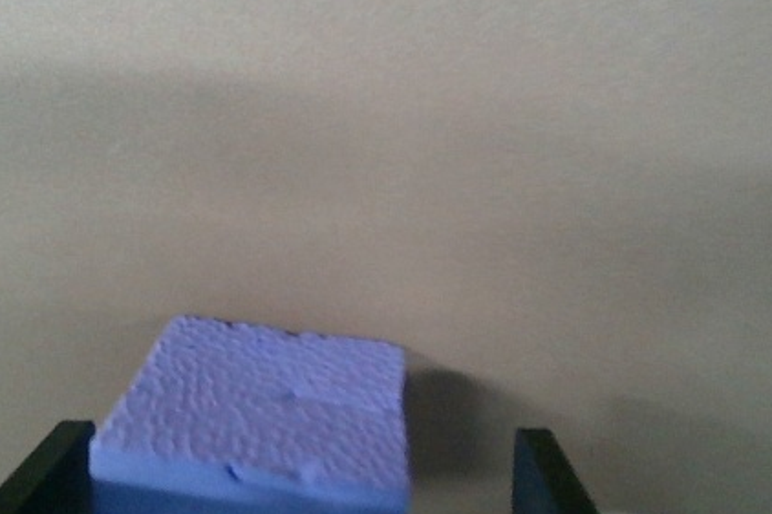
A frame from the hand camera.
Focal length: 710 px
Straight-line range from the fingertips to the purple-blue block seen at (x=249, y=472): 4.8 cm.
